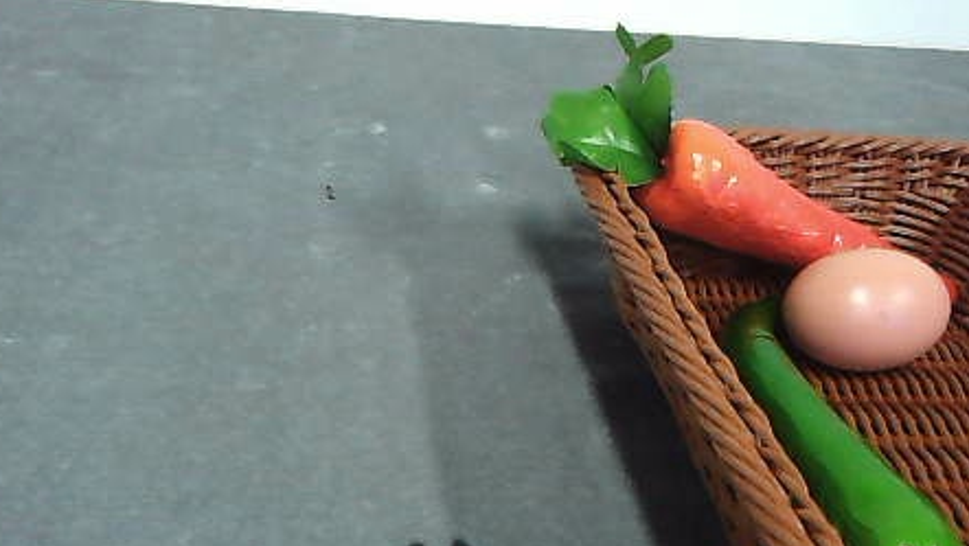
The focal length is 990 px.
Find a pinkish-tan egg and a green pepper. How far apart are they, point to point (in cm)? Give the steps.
Pinkish-tan egg: at (864, 308), depth ≈ 34.6 cm
Green pepper: at (902, 542), depth ≈ 25.1 cm
Difference in the image plane ≈ 6.9 cm
Depth difference = 34.6 - 25.1 = 9.5 cm
Distance = √(difference in the image plane² + depth difference²) = √(6.9² + 9.5²) = 11.7 cm
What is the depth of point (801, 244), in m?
0.382
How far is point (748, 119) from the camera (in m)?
0.621
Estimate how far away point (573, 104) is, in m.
0.380
